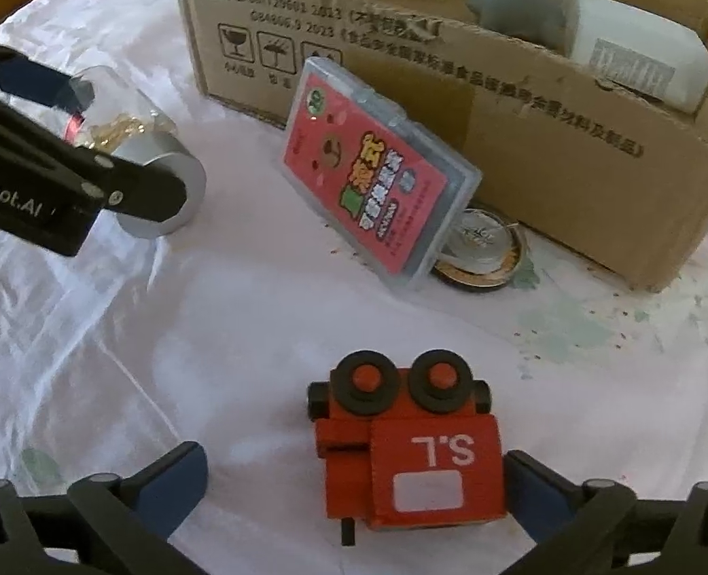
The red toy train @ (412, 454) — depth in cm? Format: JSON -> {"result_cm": 11.7}
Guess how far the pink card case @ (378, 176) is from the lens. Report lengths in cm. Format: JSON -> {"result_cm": 17.5}
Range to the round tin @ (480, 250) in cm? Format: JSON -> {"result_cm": 18.6}
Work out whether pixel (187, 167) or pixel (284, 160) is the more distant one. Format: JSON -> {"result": "pixel (284, 160)"}
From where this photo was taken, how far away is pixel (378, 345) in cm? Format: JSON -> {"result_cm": 17.4}
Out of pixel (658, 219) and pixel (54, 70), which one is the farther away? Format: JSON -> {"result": "pixel (54, 70)"}
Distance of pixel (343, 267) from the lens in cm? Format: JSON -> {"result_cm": 19.2}
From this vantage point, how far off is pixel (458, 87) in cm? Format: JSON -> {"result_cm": 16.9}
